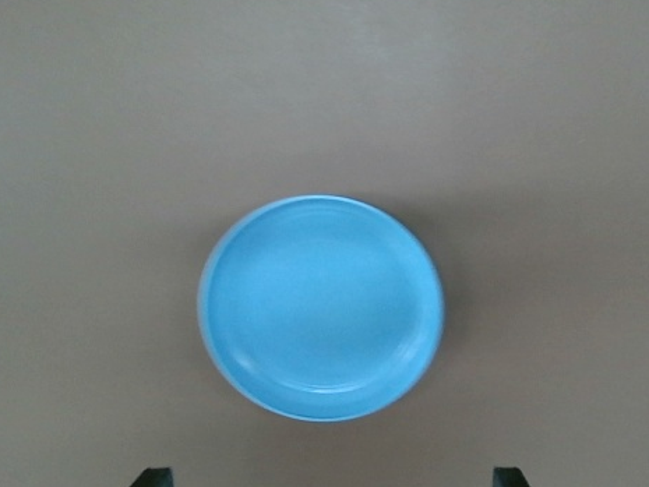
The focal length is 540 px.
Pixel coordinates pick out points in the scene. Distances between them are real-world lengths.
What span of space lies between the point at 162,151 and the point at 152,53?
0.07 m

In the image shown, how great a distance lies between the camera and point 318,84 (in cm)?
43.0

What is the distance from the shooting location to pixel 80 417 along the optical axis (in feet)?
1.65

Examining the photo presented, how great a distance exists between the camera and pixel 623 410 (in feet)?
1.54

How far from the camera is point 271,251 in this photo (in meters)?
0.45

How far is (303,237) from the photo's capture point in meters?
0.45

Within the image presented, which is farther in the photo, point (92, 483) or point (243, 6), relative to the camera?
point (92, 483)

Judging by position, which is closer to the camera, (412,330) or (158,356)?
(412,330)

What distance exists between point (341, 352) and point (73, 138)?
0.28m

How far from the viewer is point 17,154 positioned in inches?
17.91

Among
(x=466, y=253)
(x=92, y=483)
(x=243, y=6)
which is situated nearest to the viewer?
(x=243, y=6)

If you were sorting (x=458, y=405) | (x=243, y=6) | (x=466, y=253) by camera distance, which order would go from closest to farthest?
(x=243, y=6) < (x=466, y=253) < (x=458, y=405)

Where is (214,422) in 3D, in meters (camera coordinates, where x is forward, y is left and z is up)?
(0.495, 0.100, -0.164)

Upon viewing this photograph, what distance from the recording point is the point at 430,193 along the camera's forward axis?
441 mm

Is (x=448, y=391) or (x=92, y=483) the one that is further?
(x=92, y=483)

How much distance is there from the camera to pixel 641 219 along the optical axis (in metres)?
0.43

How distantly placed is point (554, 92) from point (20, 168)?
0.43 meters

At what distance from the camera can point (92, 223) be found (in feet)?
1.52

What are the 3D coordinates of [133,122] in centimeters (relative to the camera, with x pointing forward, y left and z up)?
(44.4, 14.9, 9.5)

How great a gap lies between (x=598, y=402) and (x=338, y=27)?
39.5 cm

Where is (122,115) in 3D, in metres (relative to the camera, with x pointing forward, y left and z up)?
(0.443, 0.158, 0.100)

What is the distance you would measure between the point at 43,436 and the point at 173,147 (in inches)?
11.65

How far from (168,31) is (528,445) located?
469 mm
